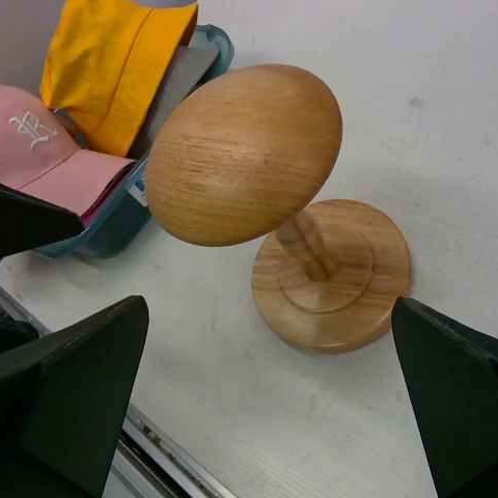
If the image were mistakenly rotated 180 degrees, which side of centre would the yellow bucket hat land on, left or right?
right
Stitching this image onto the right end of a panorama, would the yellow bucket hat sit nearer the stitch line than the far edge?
yes
